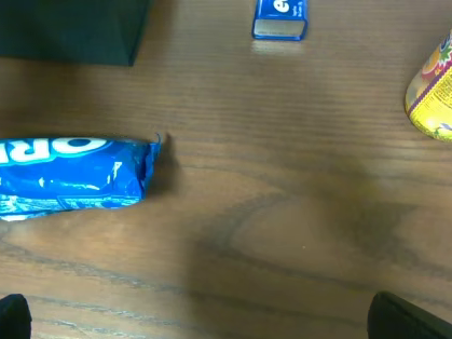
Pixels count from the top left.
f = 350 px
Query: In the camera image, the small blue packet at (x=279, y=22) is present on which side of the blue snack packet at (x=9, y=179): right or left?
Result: Right.
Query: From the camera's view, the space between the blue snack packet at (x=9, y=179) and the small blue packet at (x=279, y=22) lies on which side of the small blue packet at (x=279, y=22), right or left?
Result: Left.
